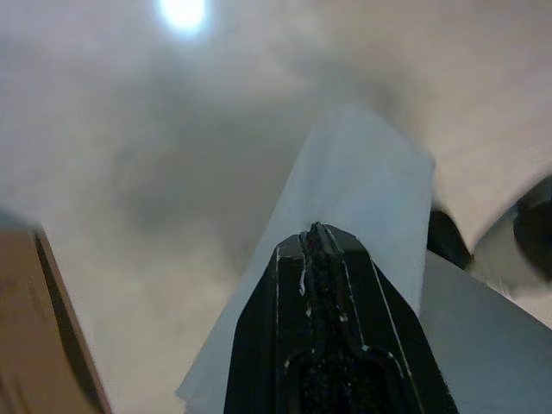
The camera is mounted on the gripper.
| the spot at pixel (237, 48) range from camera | 60.7 centimeters. |
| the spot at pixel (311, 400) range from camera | 5.8 centimeters. |
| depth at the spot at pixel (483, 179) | 59.5 centimeters. |
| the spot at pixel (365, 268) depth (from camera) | 7.5 centimeters. |
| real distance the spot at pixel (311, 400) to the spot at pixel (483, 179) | 64.2 centimeters. |
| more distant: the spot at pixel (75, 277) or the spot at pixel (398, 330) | The spot at pixel (75, 277). |
